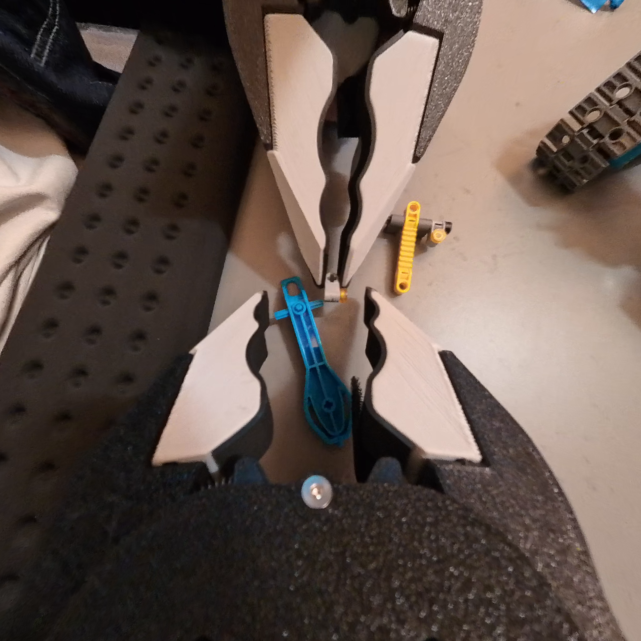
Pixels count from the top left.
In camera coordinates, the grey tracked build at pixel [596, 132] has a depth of 15.1cm.
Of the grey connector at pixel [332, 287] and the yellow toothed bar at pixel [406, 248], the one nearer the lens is the grey connector.
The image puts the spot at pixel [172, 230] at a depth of 15.6cm.
